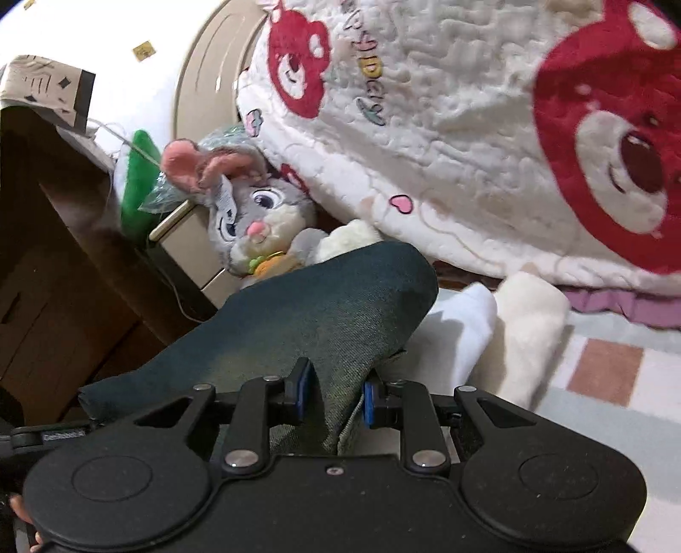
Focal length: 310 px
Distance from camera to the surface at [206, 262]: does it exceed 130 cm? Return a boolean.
False
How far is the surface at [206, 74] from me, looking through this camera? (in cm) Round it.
73 cm
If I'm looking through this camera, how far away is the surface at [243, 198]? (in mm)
497 mm
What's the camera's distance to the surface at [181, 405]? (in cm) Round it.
8 cm
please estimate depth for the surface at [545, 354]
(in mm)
203 mm
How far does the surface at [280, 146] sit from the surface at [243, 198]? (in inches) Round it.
5 in
